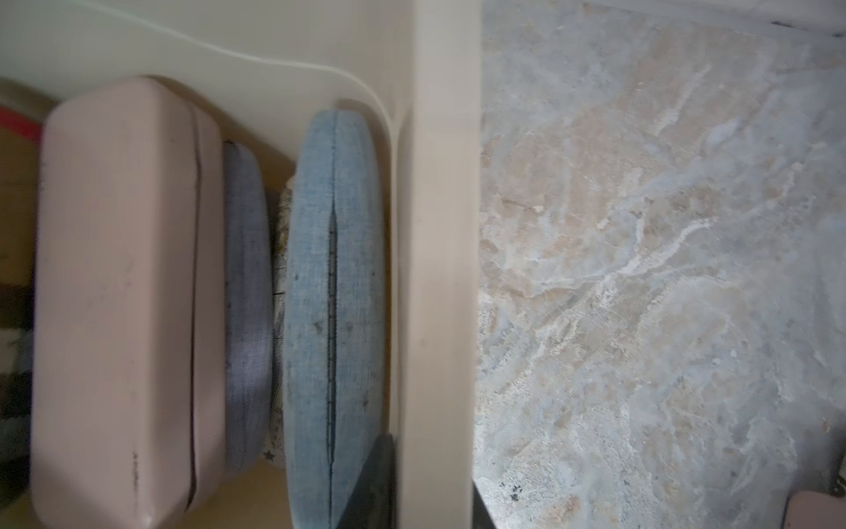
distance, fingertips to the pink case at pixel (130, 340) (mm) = 99
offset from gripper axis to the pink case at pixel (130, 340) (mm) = left 94 and up 26
